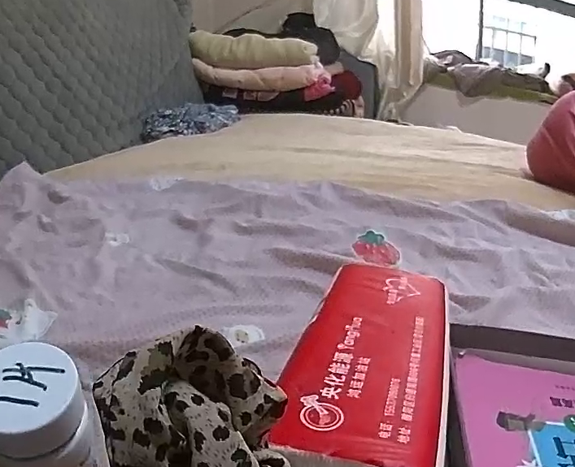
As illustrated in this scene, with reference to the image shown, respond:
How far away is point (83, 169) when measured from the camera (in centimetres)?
101.1

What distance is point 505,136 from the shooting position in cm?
279.2

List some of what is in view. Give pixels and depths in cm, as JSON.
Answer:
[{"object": "bed", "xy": [530, 253], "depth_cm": 56.1}, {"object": "tissue pack", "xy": [376, 375], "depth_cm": 19.8}]

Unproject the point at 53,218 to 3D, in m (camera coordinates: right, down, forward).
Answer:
(-0.315, -0.033, 0.637)

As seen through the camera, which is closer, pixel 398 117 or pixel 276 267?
pixel 276 267

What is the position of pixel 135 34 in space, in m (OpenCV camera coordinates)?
(-0.448, -0.655, 1.456)

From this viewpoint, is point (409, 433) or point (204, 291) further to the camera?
point (204, 291)

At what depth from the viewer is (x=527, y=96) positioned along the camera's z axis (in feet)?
8.918

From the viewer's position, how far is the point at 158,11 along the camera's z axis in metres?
1.661

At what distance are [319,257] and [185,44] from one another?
1580 mm

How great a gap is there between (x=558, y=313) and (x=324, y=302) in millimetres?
302

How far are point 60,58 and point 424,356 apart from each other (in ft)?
3.797

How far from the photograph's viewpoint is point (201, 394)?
0.353ft

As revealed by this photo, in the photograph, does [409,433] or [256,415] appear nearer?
[256,415]

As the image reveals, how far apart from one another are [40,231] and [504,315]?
554 mm

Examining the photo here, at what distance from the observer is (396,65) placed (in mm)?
2635

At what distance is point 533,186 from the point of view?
1.039 meters

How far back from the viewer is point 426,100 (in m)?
2.811
